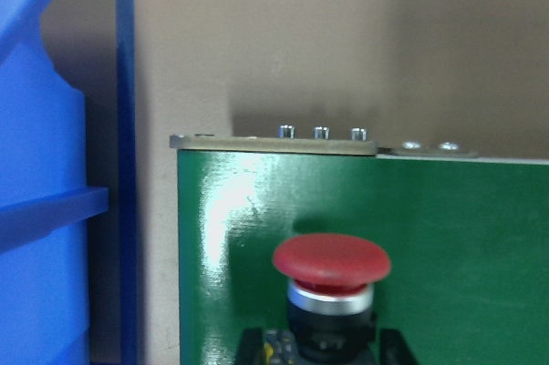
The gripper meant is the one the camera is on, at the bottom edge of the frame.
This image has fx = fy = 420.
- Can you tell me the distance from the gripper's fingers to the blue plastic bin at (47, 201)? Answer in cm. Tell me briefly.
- Close to 13.4 centimetres.
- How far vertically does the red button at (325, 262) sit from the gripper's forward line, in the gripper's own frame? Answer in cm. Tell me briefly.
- Should be 3.9 centimetres up.
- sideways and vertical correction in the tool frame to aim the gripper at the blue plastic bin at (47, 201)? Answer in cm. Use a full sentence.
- The gripper should go 11.9 centimetres to the left and 5.4 centimetres up.
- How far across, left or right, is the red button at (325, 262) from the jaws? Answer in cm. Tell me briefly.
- Just about 0.2 centimetres to the left.
